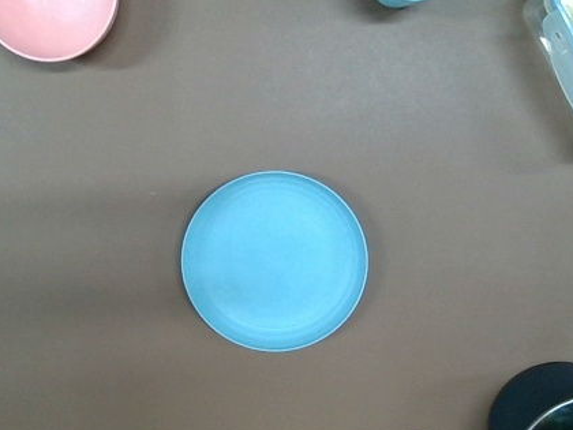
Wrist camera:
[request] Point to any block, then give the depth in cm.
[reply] No block visible.
[request] What depth does the camera see the surface at (190,423) at (cm)? Number only.
[reply] 61.8
[request] what depth is the light blue plate at pixel (274,261) at
Report lengths in cm. Number only.
[reply] 58.2
